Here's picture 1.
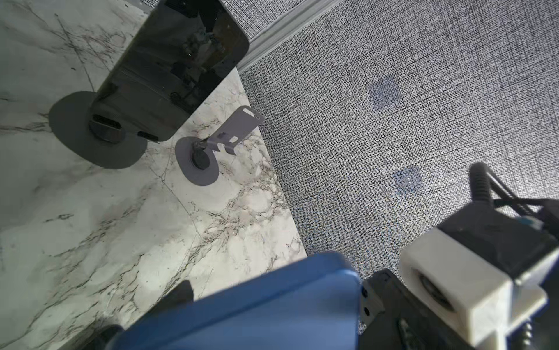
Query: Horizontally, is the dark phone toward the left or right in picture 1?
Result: left
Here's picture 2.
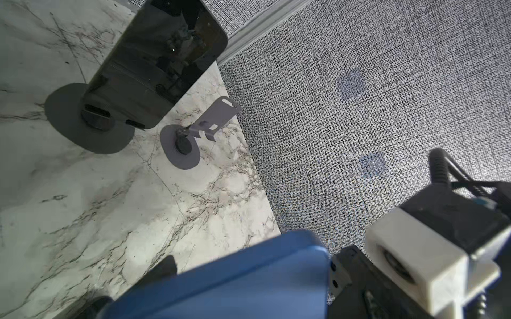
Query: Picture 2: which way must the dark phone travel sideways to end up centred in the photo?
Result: right
